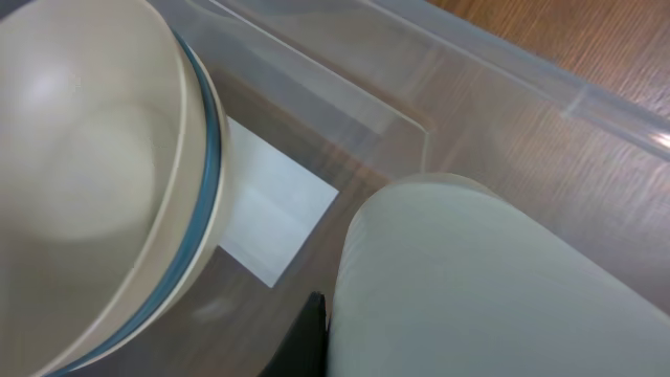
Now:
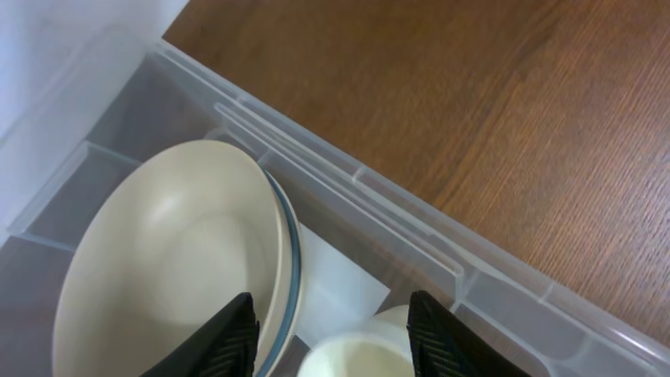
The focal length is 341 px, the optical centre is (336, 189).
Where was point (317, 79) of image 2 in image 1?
out of view
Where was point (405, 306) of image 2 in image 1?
[359, 209]
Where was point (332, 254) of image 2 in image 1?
[270, 154]
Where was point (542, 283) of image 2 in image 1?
[520, 180]
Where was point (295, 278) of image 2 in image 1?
[212, 164]
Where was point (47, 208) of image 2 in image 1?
out of view
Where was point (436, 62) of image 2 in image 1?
out of view
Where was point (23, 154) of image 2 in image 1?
out of view
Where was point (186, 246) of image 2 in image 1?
[77, 145]
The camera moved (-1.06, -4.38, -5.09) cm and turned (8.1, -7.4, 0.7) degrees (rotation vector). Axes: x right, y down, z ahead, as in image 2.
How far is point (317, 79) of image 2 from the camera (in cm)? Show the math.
In image 1: out of view, so can't triangulate
Depth: about 34.3 cm
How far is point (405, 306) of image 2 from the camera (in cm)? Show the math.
In image 1: (359, 209)
Lens distortion: small
Corrected for the turn = (359, 209) rotated by (-8.1, 7.4, -0.7) degrees = (405, 258)
Parallax in y = 258 - 306 = -48 px
Pixels from centre = 258 - 189 = 69 px
Depth = (focal length * move down - pixels from centre * move ahead) / parallax = (341 * (-4.38) - 69 * (-5.09)) / (-48) = (-1493.58 - (-351.21)) / (-48) = -1142.37 / (-48) = 23.8 cm
